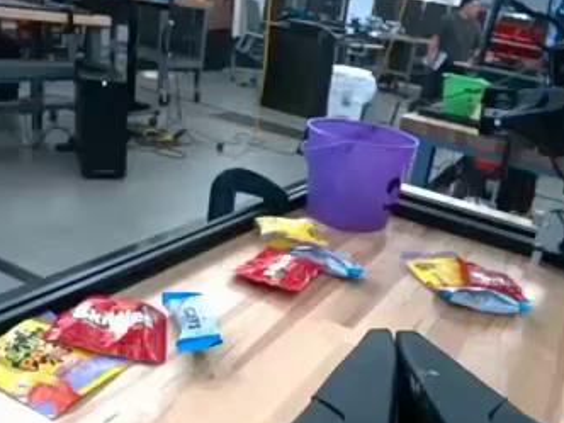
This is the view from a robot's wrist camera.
Question: With y pointing up, when moving the mouse from the yellow candy packet at column 286, row 231 to the red wrapper at column 112, row 327, is the vertical offset positive or negative?
Answer: negative

Question: Wiping the photo from its left edge toward its right edge, which gets reached sooner, the yellow candy packet at column 286, row 231 or the red wrapper at column 112, row 327?
Answer: the red wrapper

Question: If the camera faces along -z, as in OpenGL, which would have the larger z coordinate, the yellow candy packet at column 286, row 231 or the red wrapper at column 112, row 327?
Answer: the red wrapper

Question: After turning the picture upside down, would the yellow candy packet at column 286, row 231 end up nearer the bottom edge than the red wrapper at column 112, row 327?
Answer: yes

Question: If you listed the objects in the order a Hebrew reader scans a line, which comes first, the red wrapper at column 112, row 327 or the yellow candy packet at column 286, row 231?
Answer: the yellow candy packet

